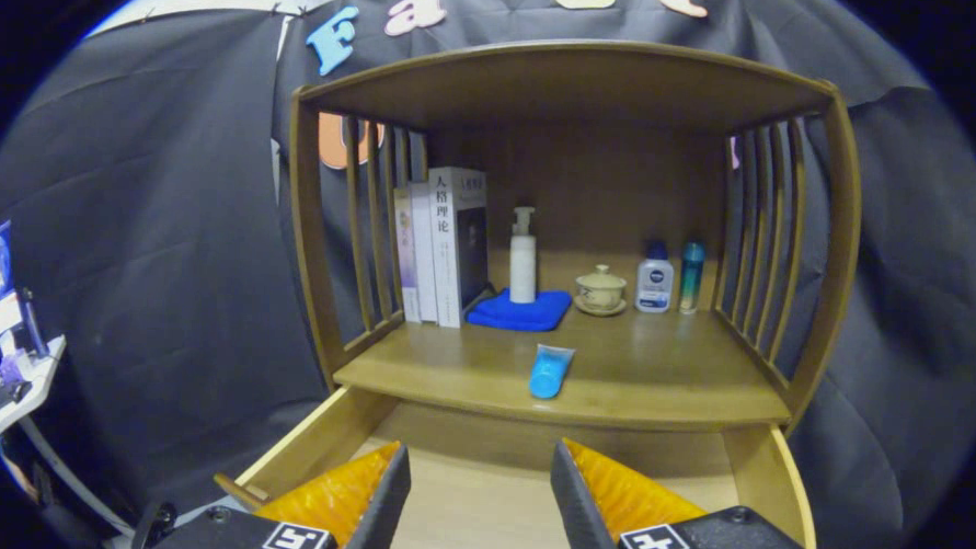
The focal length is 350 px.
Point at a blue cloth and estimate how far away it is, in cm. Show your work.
Pixel: (496, 312)
Edges: (474, 308), (566, 312)
Apparent span = sqrt((566 - 474)^2 + (312 - 308)^2) = 92 px
True span: about 14.5 cm
Distance = focal length * true span / apparent span = 350 * 14.5 / 92 = 55.2 cm
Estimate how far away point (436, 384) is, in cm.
37.7
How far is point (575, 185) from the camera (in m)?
0.557
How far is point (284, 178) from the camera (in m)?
0.974
